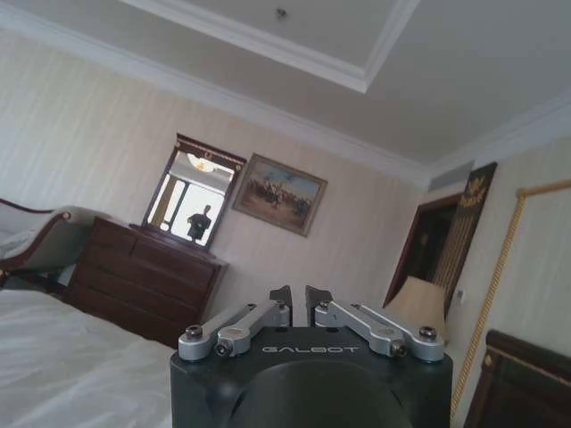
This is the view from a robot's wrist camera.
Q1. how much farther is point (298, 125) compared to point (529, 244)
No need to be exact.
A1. 181 cm.

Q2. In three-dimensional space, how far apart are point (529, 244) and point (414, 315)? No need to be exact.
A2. 71 cm.

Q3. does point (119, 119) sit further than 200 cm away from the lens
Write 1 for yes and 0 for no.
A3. 1

